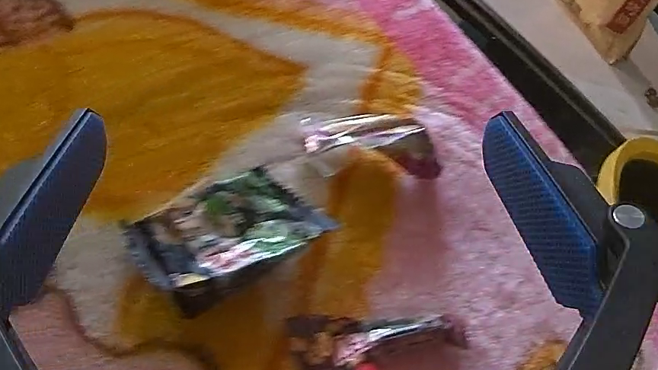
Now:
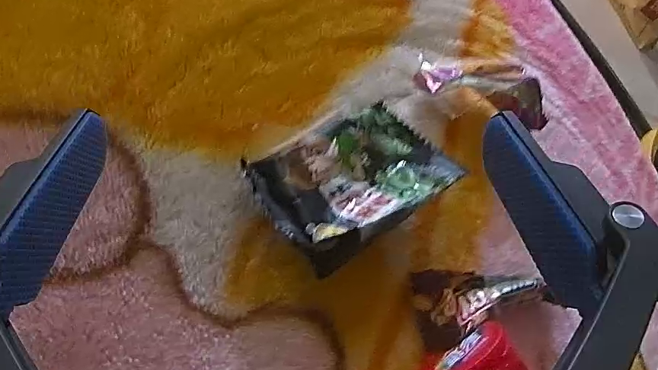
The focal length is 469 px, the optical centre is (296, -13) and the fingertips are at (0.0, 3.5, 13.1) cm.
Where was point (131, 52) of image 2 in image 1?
[40, 135]
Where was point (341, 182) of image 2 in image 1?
[210, 239]
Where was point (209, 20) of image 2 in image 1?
[106, 105]
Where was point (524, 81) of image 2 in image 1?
[413, 133]
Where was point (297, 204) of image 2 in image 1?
[164, 257]
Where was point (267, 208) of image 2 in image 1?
[141, 261]
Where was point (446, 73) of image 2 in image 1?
[326, 134]
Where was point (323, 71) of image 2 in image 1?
[209, 142]
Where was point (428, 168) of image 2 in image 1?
[300, 224]
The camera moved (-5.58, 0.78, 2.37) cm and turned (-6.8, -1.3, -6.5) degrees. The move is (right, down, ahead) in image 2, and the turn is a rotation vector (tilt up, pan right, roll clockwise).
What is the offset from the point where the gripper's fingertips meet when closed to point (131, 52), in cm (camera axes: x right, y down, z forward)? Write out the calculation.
Match in image 1: (40, 135)
Lens distortion: too large to triangulate
Depth ~ 16.7 cm
Right of the camera ~ -6.2 cm
Down from the camera ~ 2.4 cm
Offset = (right, down, depth) - fingertips = (-6.2, 2.4, 16.7) - (0.0, 3.5, 13.1) = (-6.2, -1.1, 3.6) cm
Between the fingers? no
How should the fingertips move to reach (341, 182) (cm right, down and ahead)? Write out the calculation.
Match in image 1: (210, 239)
Lens distortion: too large to triangulate
Depth ~ 15.2 cm
Right of the camera ~ 1.6 cm
Down from the camera ~ 6.8 cm
Offset = (right, down, depth) - fingertips = (1.6, 6.8, 15.2) - (0.0, 3.5, 13.1) = (1.6, 3.3, 2.1) cm
Between the fingers? no
